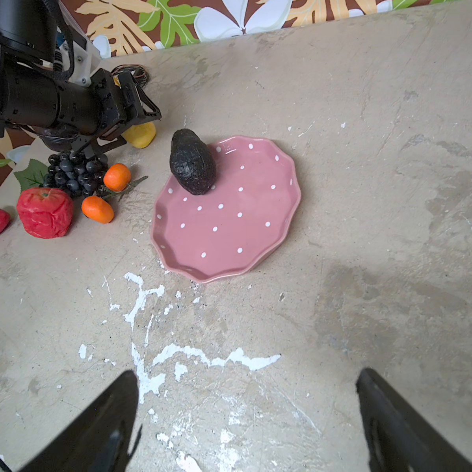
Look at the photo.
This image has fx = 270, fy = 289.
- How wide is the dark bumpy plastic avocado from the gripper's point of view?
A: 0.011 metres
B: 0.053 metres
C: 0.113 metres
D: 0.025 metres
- B: 0.053 metres
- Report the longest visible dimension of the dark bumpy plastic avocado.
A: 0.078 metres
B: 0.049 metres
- A: 0.078 metres
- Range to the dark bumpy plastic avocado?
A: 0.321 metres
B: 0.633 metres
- A: 0.321 metres
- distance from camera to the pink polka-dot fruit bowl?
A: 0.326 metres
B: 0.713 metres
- A: 0.326 metres
